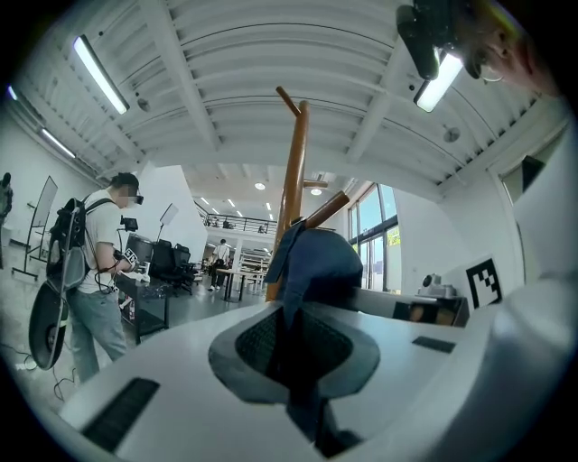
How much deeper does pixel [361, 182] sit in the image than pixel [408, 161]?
3.23 m.
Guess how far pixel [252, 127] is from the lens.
1.50 m.
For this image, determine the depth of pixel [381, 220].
3.95 m.
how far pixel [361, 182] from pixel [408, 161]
3.51 m.
